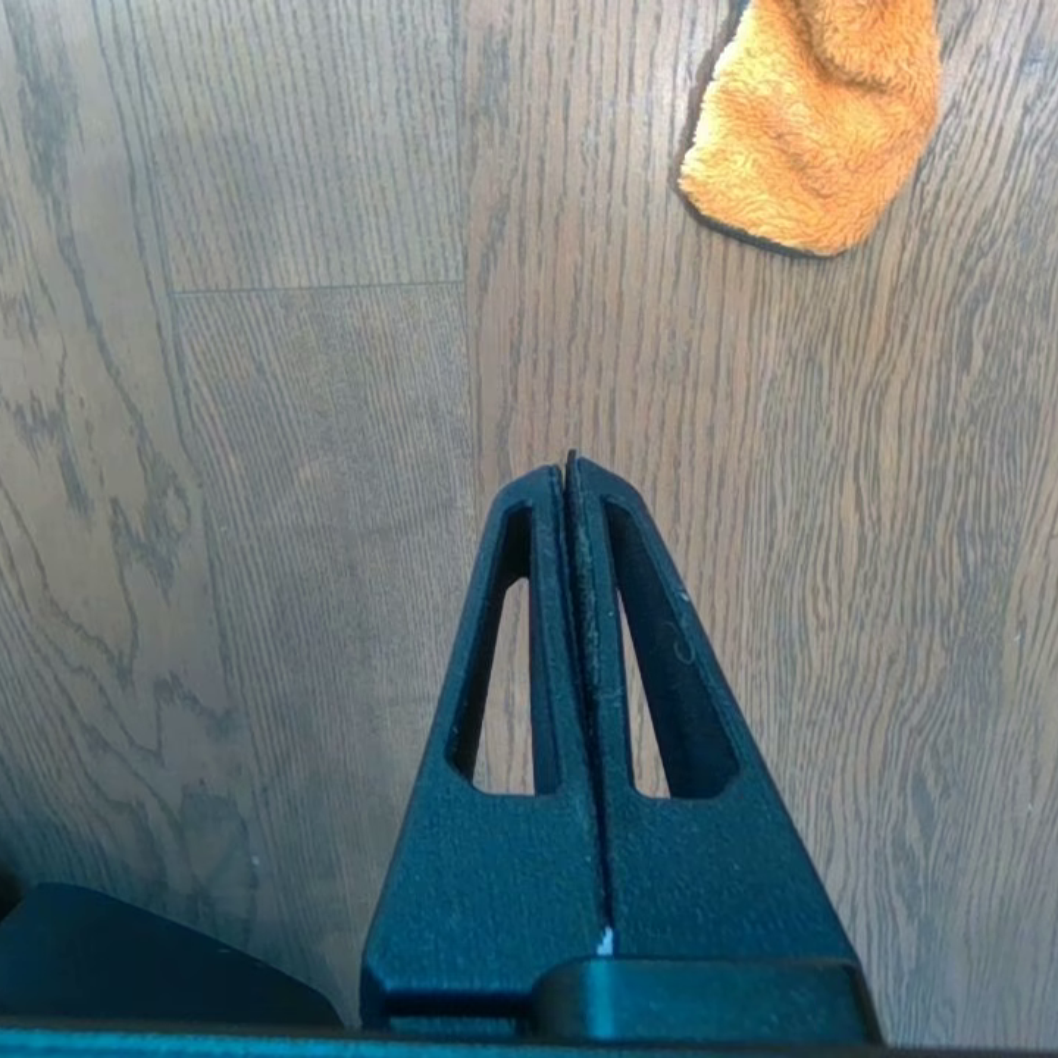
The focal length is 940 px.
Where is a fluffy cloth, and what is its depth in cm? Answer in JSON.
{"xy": [814, 127], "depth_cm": 34.9}
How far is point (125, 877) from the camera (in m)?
0.520
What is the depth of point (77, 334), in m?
0.412
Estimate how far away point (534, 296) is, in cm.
40.1
